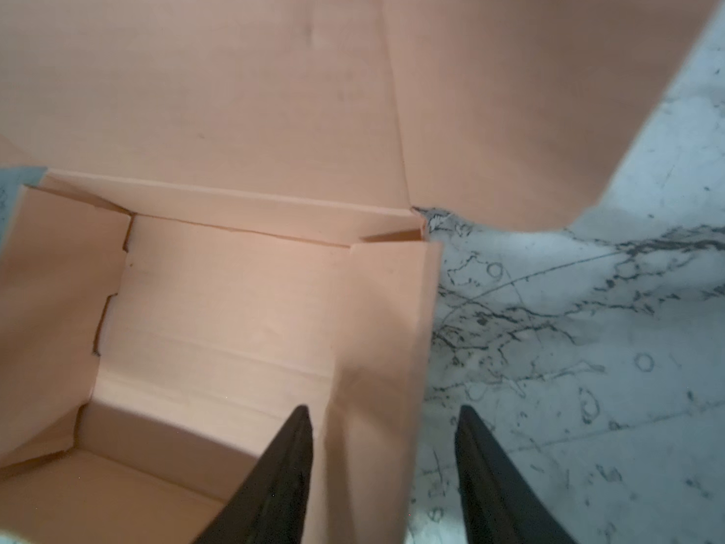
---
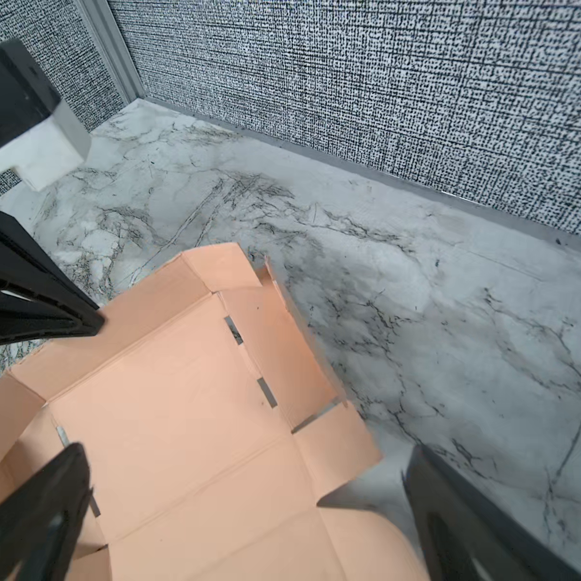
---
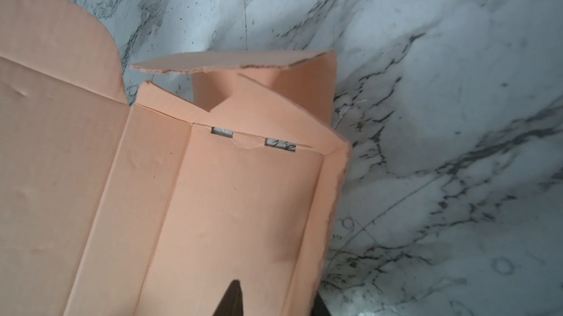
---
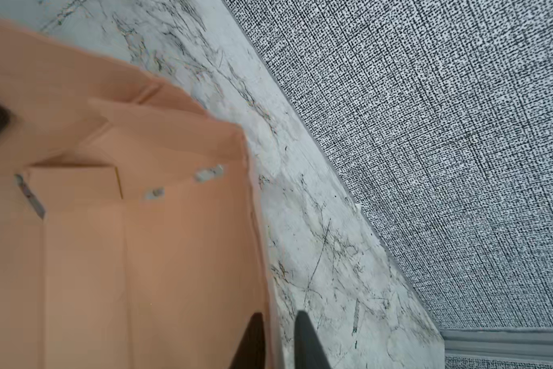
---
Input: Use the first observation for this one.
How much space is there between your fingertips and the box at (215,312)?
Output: 93 mm from the fingertips.
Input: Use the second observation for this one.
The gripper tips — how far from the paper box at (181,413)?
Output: About 129 mm straight-line.
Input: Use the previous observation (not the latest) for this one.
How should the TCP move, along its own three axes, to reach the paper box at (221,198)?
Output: 32 mm left, 13 mm up and 49 mm forward in the gripper frame.
